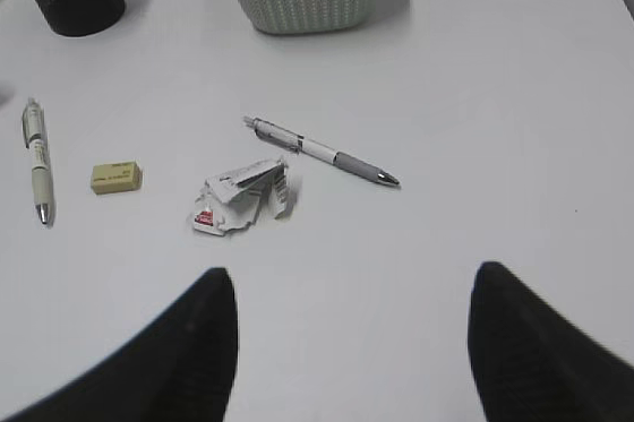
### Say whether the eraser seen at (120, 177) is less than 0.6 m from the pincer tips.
Yes

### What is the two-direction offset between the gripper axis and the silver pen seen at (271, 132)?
Left: 0.062 m / down: 0.071 m

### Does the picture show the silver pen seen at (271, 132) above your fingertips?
Yes

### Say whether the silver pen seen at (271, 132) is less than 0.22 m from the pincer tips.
No

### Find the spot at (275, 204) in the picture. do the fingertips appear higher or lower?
Lower

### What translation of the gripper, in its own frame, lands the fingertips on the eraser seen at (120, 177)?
Left: 0.173 m / down: 0.094 m / forward: 0.298 m

